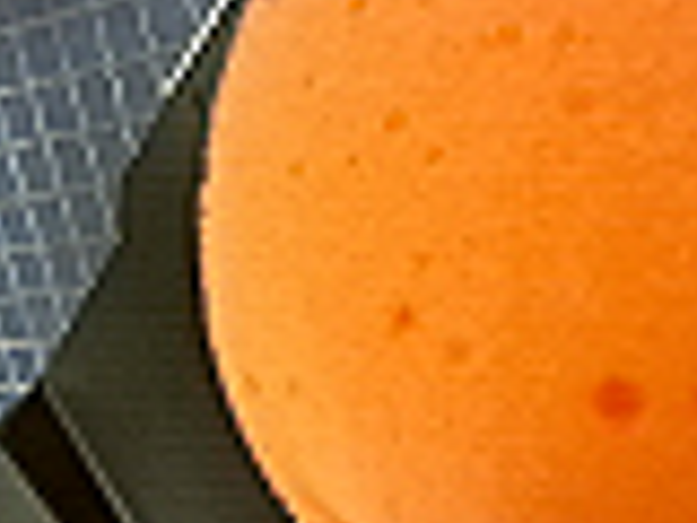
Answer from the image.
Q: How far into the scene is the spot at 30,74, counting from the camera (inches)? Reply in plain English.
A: Approximately 30.1 in.
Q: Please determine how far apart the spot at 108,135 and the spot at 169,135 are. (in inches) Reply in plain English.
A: Looks like 16.4 in.
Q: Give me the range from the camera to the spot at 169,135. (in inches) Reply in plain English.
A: Its depth is about 13.9 in.
